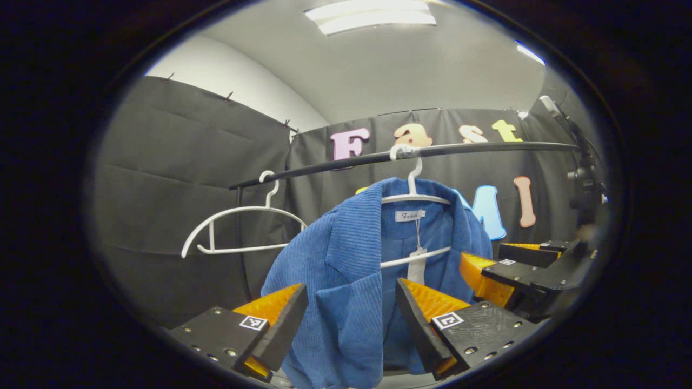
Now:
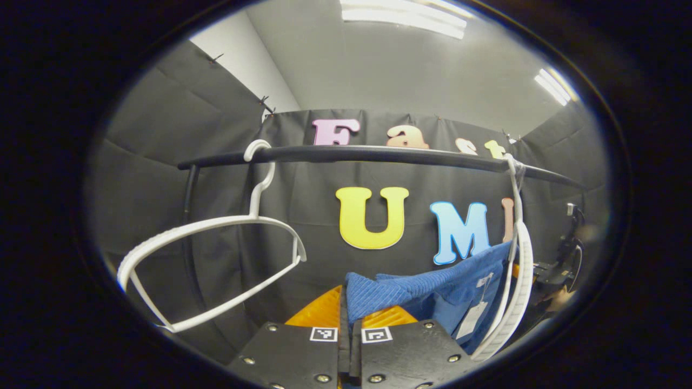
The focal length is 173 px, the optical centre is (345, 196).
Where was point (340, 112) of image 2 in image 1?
[351, 123]
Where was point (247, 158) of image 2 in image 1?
[261, 181]
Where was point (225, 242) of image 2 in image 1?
[272, 241]
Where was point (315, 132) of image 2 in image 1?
[334, 145]
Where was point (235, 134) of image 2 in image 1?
[270, 157]
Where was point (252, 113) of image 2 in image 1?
[279, 137]
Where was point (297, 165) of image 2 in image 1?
[322, 174]
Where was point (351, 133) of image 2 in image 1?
[363, 140]
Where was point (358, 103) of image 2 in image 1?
[375, 108]
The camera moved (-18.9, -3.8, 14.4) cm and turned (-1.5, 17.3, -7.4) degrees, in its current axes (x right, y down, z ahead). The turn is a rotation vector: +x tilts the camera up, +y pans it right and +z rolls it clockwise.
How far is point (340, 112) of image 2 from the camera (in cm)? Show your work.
In image 1: (351, 123)
Lens distortion: too large to triangulate
Estimated depth ≈ 100.9 cm
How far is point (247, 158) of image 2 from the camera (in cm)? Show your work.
In image 1: (261, 181)
Lens distortion: too large to triangulate
Estimated depth ≈ 15.0 cm
